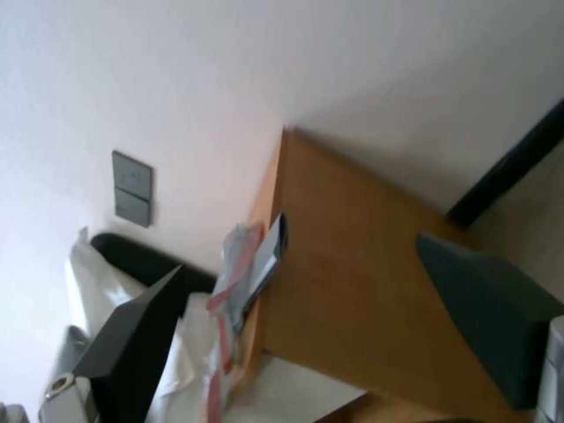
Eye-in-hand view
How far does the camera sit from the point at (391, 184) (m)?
The camera is 0.581 metres from the point at (391, 184).
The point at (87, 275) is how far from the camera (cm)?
The camera is 75.2 centimetres from the point at (87, 275).
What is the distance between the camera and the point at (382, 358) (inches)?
Looks like 15.1 inches.
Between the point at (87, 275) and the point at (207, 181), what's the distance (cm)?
Close to 40.5 centimetres.
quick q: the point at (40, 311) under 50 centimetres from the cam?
no
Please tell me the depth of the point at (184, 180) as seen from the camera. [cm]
Depth: 65.7 centimetres.
